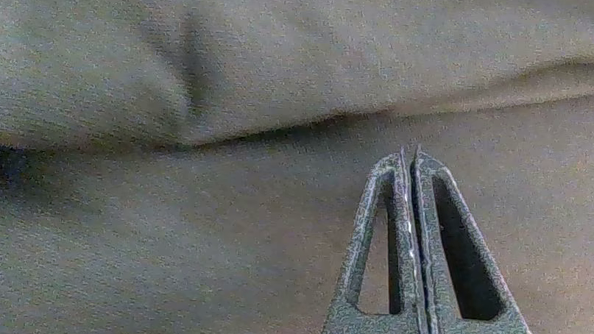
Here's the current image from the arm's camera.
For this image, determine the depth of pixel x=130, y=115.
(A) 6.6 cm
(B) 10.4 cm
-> (B)
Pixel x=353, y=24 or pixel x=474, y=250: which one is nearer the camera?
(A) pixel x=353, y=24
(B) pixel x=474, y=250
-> (B)
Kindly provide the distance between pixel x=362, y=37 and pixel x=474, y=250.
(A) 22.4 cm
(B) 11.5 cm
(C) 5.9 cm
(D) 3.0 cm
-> (C)
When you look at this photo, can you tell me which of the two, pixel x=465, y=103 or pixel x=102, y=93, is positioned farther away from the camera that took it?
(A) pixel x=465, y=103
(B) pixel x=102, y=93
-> (A)
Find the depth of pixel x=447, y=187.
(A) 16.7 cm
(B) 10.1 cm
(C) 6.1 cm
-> (B)
